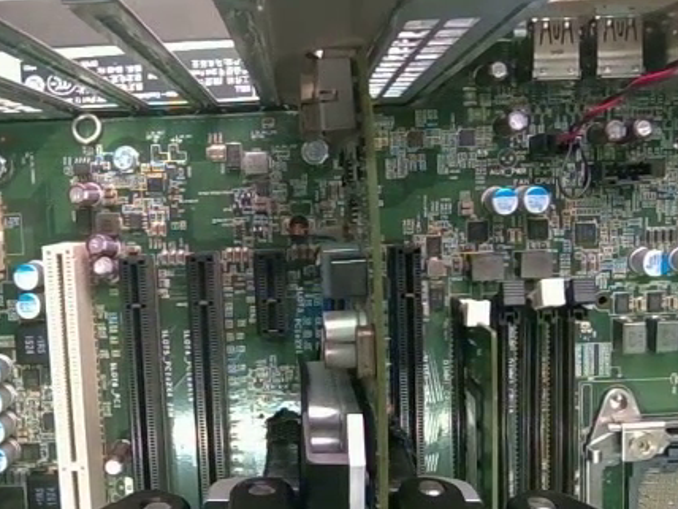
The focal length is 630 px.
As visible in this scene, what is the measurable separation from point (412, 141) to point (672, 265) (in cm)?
8.9

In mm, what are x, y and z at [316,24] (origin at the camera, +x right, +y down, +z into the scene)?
(-4, -38, 103)

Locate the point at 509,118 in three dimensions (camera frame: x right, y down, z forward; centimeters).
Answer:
(4.9, -3.9, 18.2)

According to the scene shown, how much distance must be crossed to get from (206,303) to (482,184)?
0.092 meters

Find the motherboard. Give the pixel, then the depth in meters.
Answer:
(189,205), 0.191 meters

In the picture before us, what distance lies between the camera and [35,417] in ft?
0.634

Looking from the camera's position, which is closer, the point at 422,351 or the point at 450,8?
the point at 450,8

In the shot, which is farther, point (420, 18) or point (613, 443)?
point (613, 443)

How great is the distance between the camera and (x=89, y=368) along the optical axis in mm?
188

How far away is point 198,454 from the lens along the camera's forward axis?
196 mm

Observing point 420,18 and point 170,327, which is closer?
point 420,18

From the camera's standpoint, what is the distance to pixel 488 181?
195 mm

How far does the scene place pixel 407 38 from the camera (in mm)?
111

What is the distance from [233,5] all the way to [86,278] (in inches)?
4.81

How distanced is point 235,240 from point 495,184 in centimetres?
8.2

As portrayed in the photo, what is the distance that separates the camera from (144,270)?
0.186 meters

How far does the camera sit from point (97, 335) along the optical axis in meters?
0.191

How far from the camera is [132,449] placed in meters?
0.194

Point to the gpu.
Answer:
(366, 379)
